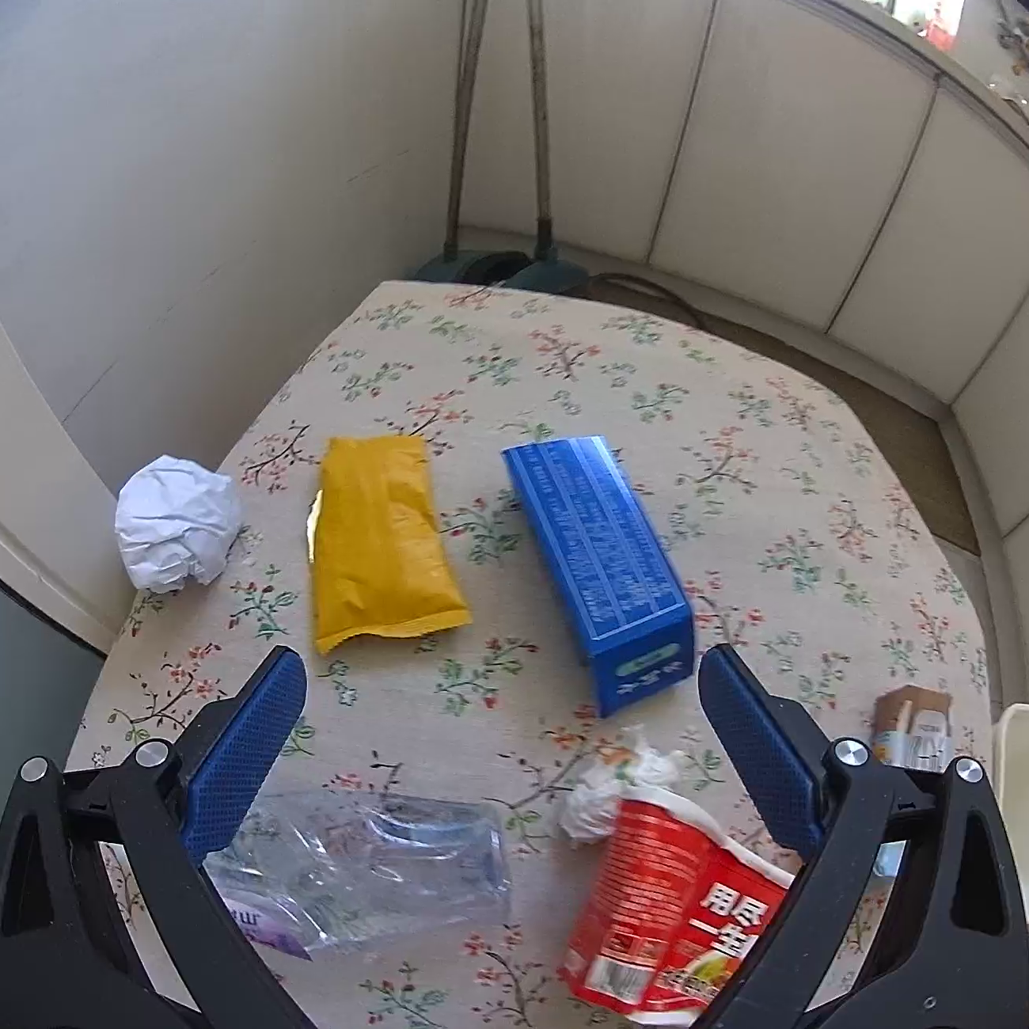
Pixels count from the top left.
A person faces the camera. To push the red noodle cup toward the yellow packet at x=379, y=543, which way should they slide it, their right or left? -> Right
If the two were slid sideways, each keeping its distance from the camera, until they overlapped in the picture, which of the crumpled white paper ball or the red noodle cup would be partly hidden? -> The crumpled white paper ball
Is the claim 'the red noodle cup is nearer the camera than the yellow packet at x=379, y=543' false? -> No
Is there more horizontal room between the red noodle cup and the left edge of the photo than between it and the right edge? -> Yes
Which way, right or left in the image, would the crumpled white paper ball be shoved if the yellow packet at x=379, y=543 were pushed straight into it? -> Left
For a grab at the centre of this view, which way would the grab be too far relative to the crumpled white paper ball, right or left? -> Right
